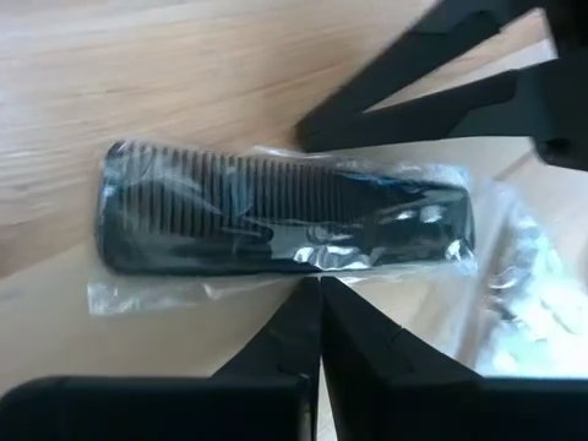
Input: What's the camera depth reading for the point at (237, 243)?
Output: roughly 4.4 inches
Input: How far is the point at (571, 39) from me, looking through this camera?
Output: roughly 4.3 inches
Input: I want the one farther from the camera, the point at (570, 186) or the point at (224, 244).
Output: the point at (570, 186)
